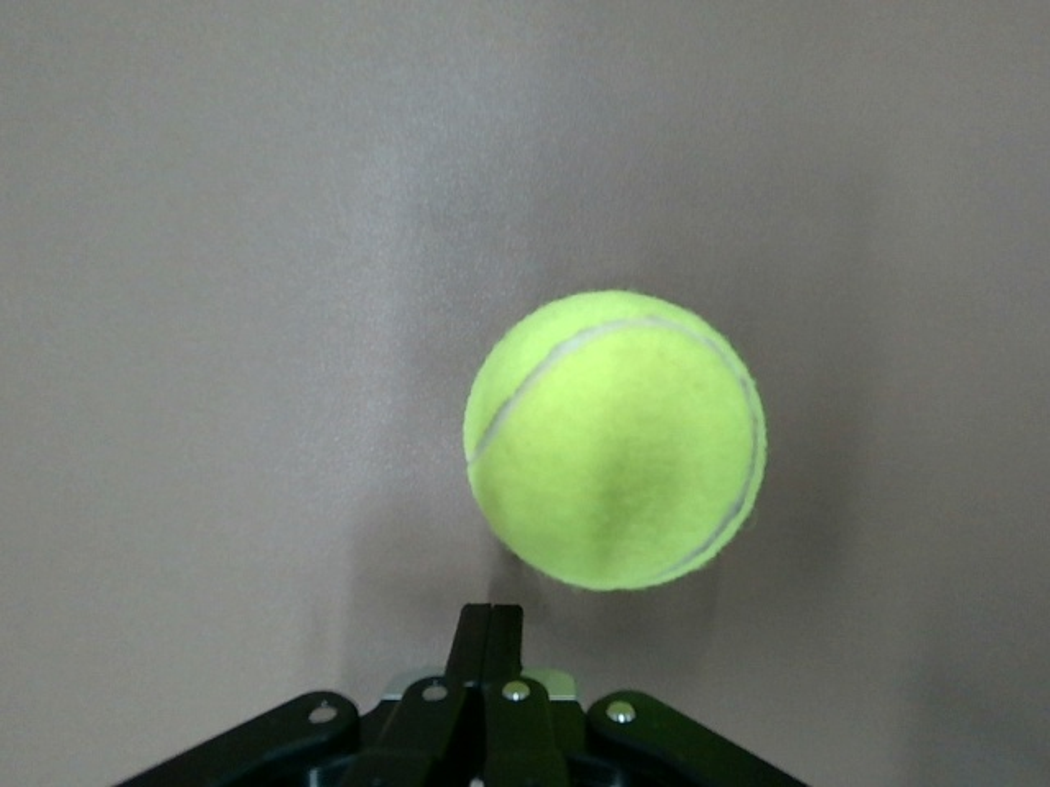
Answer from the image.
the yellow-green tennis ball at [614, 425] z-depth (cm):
12.7
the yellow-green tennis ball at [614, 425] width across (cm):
6.5
